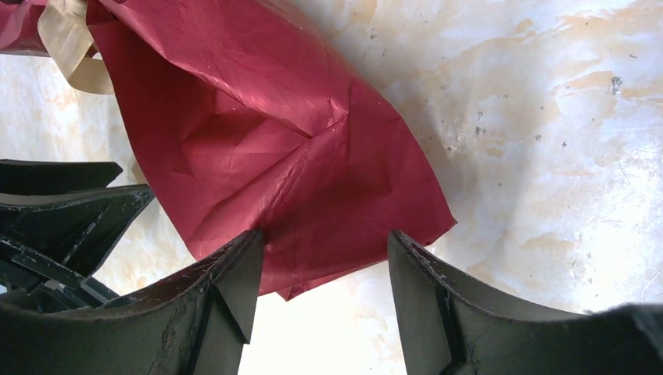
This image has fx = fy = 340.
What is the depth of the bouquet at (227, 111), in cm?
17.1
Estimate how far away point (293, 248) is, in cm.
15.3
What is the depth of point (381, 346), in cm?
20.2
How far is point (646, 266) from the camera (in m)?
0.134
